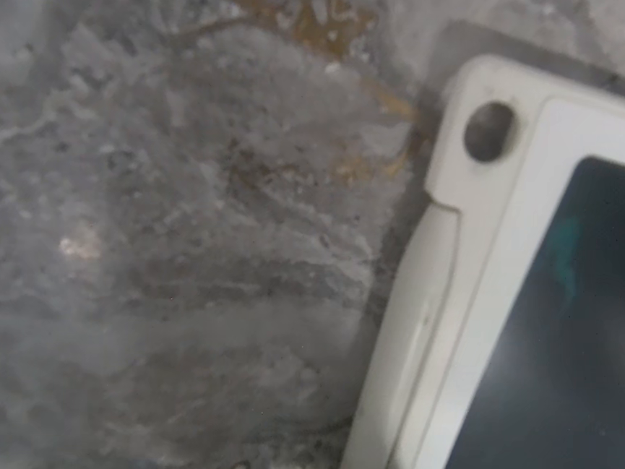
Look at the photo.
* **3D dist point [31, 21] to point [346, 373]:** 2.7 inches
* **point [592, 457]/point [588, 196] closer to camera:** point [588, 196]
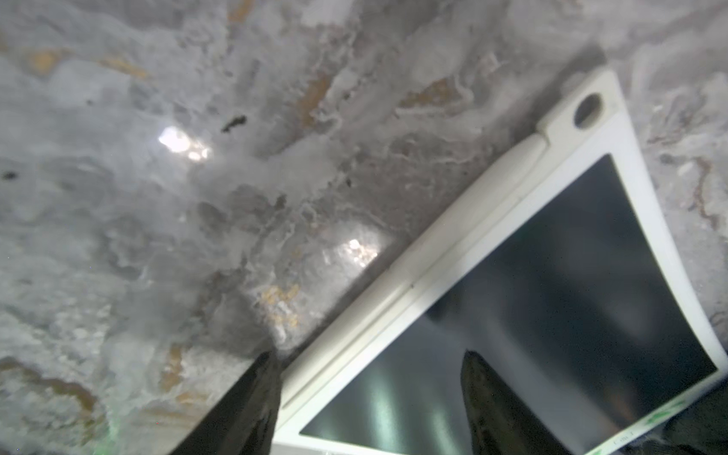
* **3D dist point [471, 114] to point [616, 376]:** 6.8 inches
